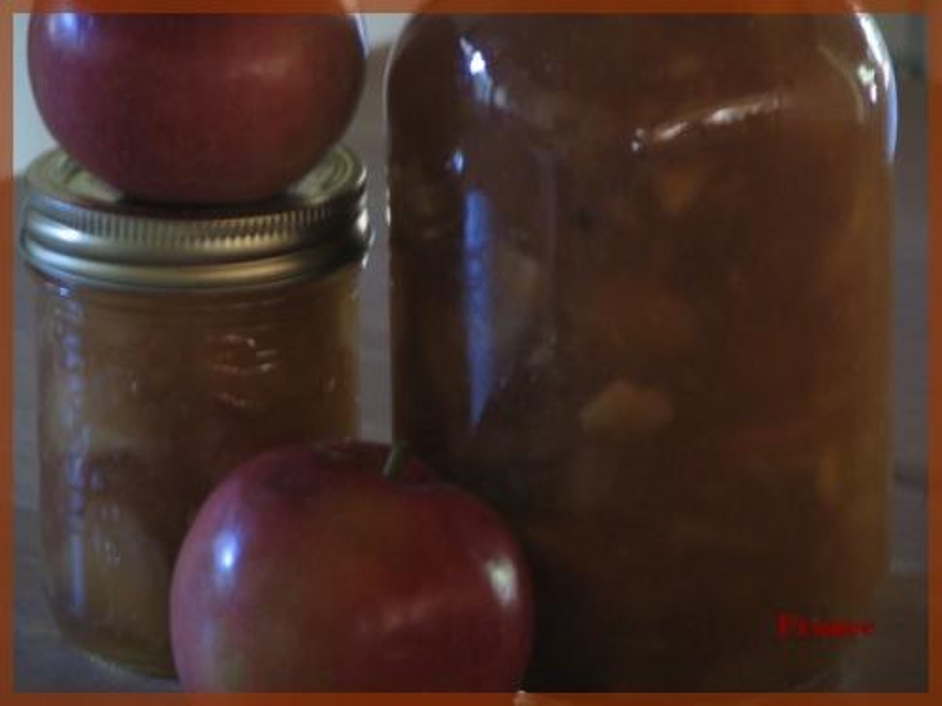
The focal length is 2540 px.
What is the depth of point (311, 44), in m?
0.526
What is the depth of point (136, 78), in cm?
51.7
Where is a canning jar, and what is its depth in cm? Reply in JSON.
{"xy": [654, 322], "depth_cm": 52.0}
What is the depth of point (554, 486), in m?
0.536
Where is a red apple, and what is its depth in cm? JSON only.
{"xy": [349, 582], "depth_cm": 49.2}
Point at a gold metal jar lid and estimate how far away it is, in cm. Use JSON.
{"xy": [194, 234], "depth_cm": 53.5}
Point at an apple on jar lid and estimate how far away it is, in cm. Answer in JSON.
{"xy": [198, 98], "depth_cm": 51.8}
